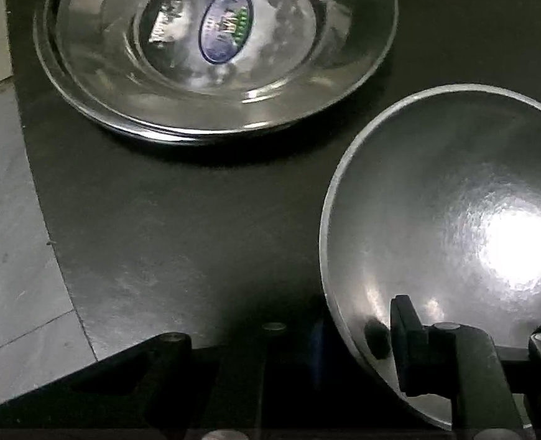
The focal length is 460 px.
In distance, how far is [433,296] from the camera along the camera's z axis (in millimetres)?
169

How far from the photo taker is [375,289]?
16.4cm

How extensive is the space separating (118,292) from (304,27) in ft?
0.483

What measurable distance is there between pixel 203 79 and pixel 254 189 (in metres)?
0.054

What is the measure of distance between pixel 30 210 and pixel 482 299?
0.950m

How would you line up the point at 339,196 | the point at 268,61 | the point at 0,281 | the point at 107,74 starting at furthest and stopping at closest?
the point at 0,281
the point at 268,61
the point at 107,74
the point at 339,196

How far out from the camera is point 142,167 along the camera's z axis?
0.190 metres

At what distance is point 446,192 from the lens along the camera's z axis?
0.173 metres

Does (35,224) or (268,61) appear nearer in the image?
(268,61)

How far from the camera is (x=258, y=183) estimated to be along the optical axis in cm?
19.3

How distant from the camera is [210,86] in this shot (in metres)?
0.194

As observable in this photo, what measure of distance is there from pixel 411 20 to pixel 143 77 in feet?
0.493

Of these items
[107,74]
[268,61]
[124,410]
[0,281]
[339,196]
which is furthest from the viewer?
[0,281]

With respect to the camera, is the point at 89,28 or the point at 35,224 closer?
the point at 89,28

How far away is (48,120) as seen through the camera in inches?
7.53

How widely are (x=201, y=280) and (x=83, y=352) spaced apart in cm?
76.7

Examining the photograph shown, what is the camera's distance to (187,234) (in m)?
0.183

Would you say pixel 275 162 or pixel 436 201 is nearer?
pixel 436 201

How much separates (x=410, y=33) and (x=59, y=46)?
18.0cm

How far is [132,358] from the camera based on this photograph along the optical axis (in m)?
0.093

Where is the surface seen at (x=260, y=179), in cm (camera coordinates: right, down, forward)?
(-0.4, -1.7, 19.4)

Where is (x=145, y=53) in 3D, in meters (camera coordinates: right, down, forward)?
(-0.060, -0.074, 0.197)

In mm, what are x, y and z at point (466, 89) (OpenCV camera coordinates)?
(75, -51, 162)
